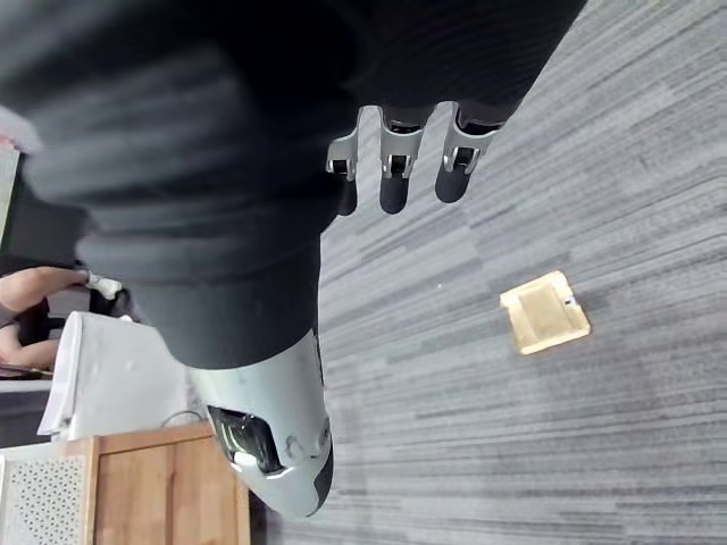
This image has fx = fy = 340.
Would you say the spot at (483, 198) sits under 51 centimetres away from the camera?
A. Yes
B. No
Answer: B. No
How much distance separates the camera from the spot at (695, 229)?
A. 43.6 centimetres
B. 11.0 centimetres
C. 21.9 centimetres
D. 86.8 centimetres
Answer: A. 43.6 centimetres
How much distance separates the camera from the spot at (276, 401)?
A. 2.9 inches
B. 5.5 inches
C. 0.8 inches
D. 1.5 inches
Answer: A. 2.9 inches
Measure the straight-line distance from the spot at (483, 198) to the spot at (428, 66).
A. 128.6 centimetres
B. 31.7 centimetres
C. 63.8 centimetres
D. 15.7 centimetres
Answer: C. 63.8 centimetres
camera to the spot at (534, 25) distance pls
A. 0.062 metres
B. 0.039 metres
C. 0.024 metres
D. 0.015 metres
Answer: A. 0.062 metres
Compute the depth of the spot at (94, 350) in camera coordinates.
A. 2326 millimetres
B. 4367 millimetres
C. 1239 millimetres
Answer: C. 1239 millimetres
